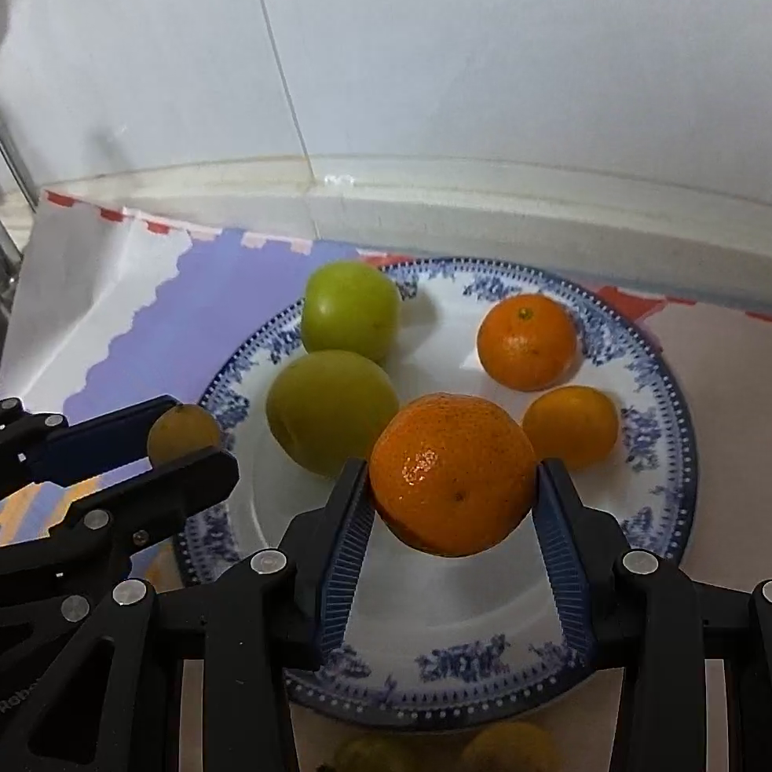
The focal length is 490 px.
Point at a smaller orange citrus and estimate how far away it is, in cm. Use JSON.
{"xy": [574, 425], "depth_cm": 16.6}
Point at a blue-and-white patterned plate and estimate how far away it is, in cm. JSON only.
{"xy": [448, 642], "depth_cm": 13.7}
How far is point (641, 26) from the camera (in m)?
0.155
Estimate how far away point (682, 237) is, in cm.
20.6
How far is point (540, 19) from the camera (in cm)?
16.9
